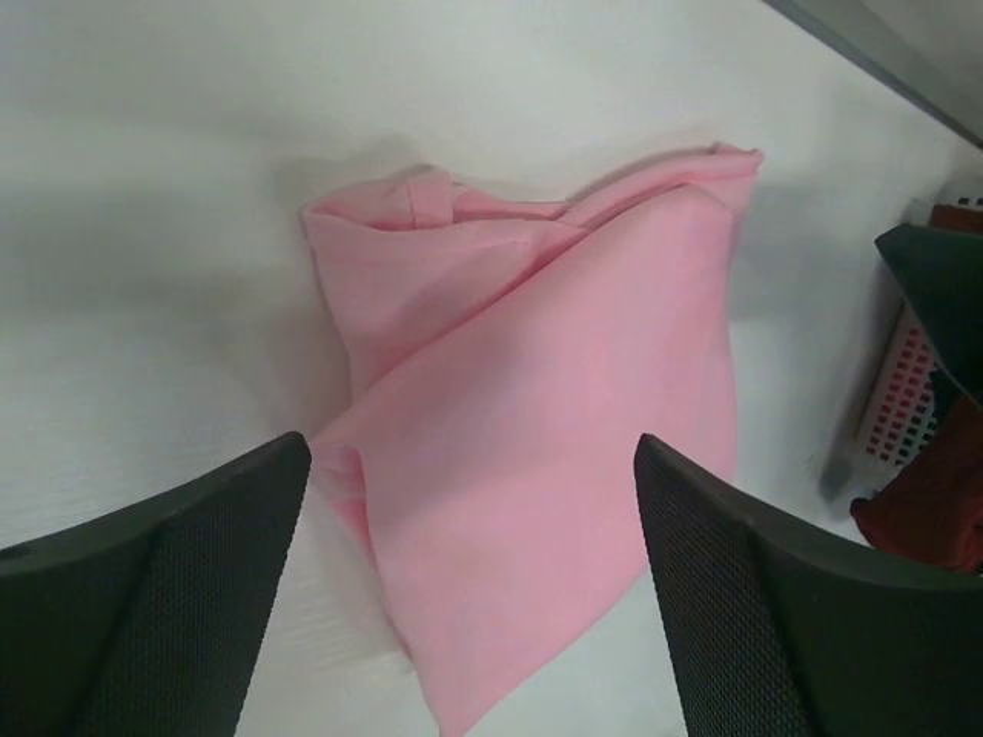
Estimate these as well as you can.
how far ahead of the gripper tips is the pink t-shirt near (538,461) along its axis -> About 0.042 m.
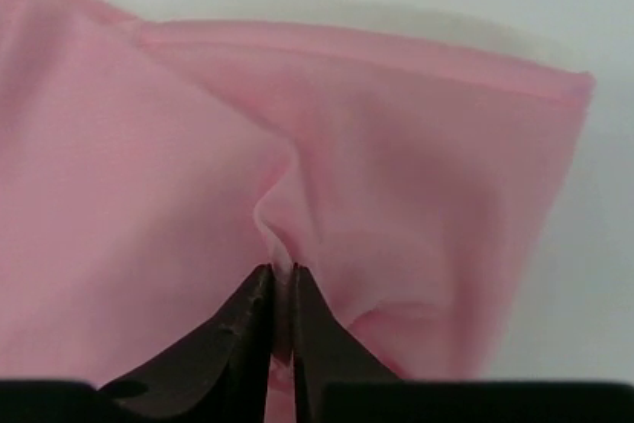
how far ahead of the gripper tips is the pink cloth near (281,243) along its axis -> About 0.015 m.
